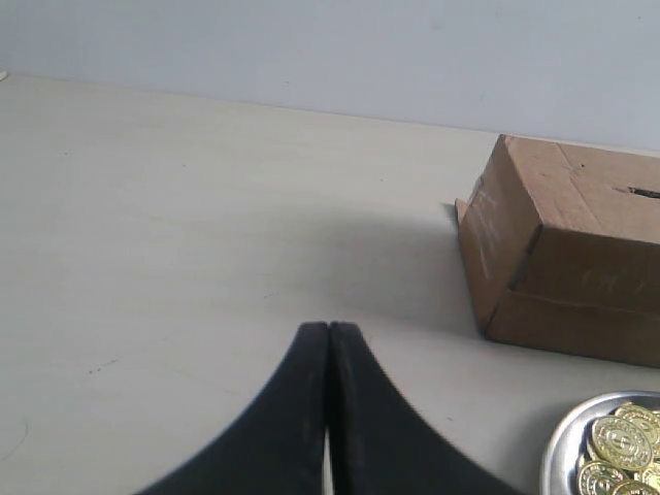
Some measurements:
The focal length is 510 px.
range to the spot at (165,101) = 64 cm.
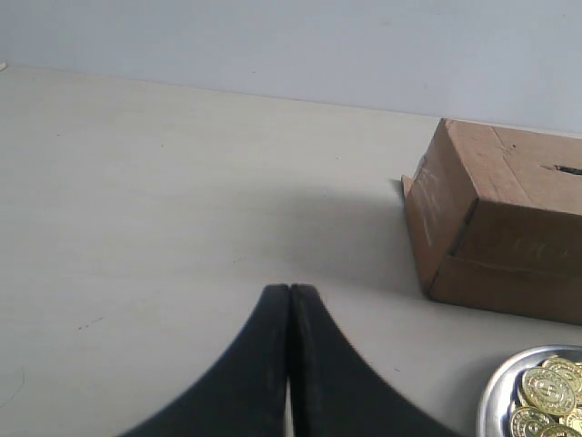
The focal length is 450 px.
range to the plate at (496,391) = 29 cm.
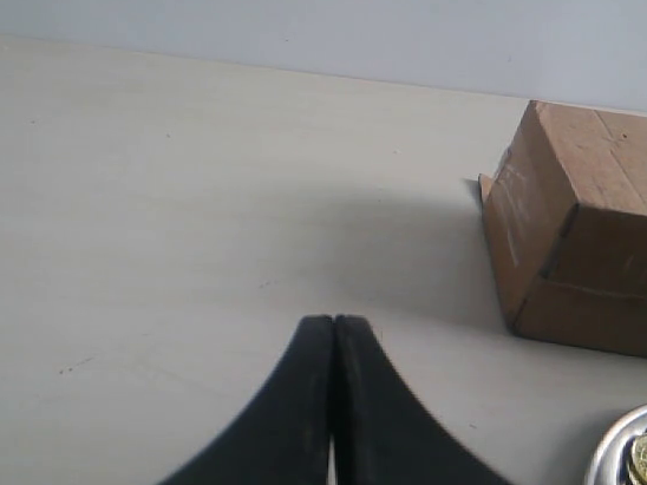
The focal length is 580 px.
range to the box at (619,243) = 32 cm.
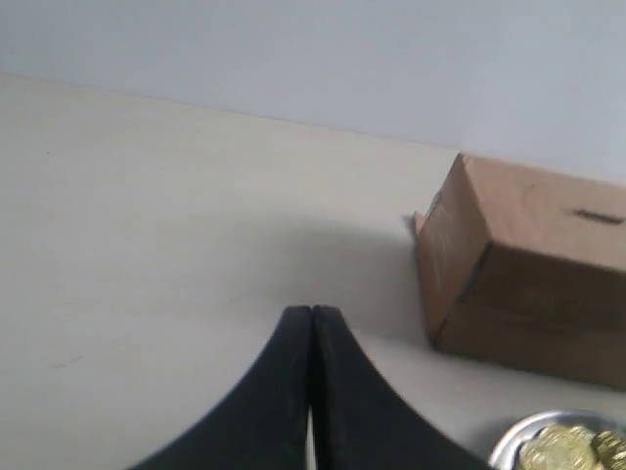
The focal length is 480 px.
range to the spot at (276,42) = 62 cm.
